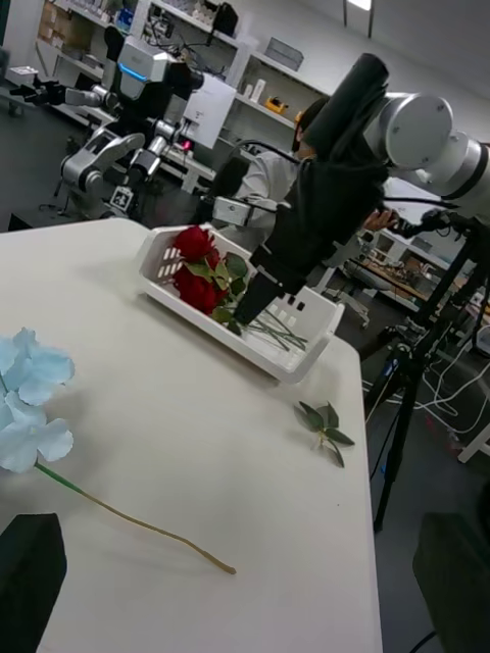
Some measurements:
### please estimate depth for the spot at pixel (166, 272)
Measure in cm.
81.4

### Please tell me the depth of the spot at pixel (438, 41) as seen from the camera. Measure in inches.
181.7

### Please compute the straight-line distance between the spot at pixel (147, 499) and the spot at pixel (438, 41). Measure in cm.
598.1

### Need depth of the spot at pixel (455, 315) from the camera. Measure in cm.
108.2

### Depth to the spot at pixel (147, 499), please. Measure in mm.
387

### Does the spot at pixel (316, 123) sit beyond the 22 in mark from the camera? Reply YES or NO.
NO.

